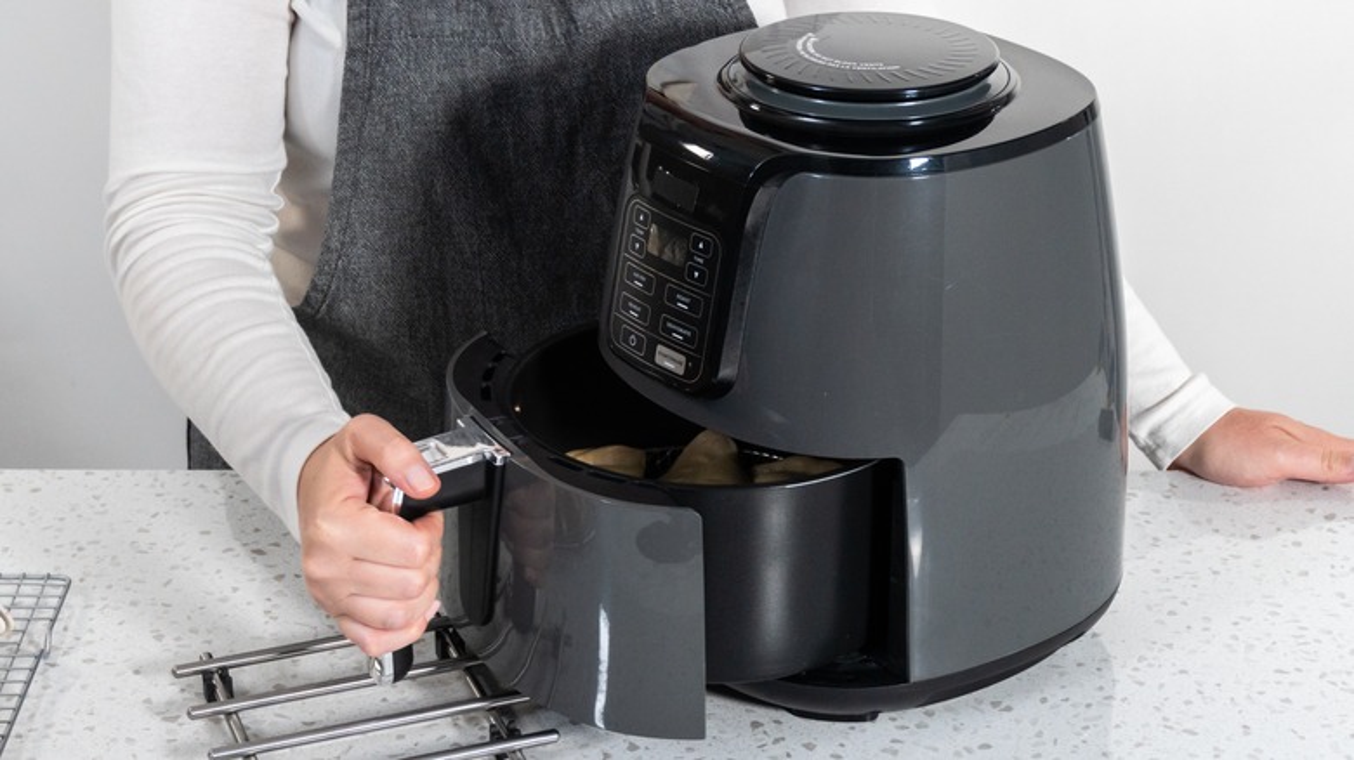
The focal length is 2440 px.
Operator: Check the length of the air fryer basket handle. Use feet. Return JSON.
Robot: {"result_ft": 0.5}
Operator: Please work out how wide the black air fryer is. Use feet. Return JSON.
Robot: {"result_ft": 1.0}
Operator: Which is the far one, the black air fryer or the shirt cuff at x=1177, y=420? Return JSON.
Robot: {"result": "shirt cuff"}
